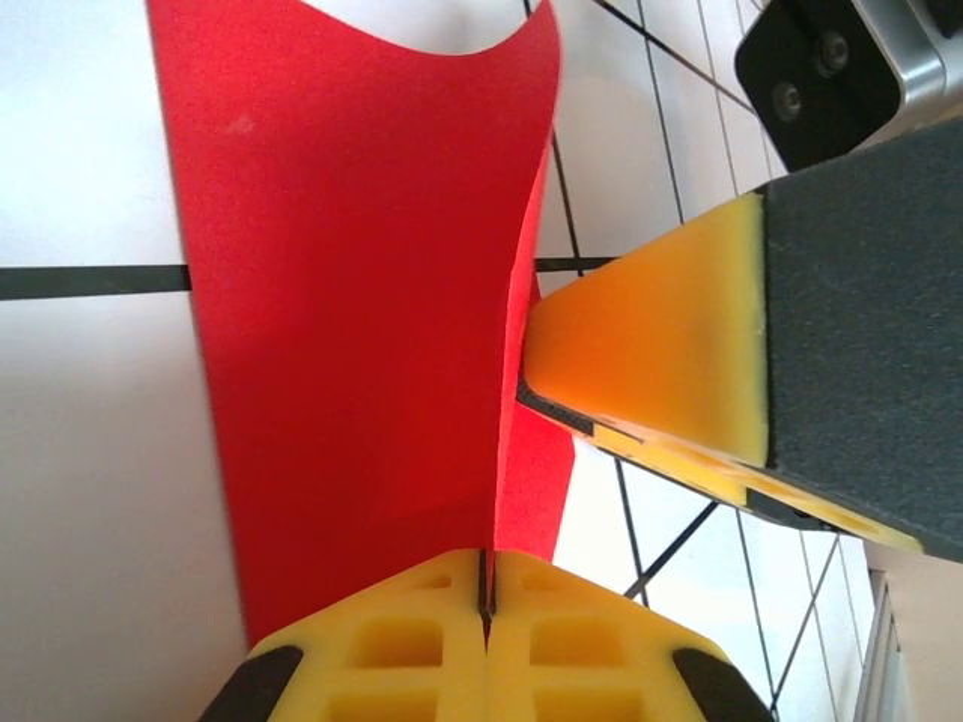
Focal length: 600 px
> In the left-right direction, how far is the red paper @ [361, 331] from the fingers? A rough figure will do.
Left by 1 inch.
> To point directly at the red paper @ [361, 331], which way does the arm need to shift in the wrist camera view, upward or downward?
Up.
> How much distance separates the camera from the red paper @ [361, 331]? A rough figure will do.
4 inches.
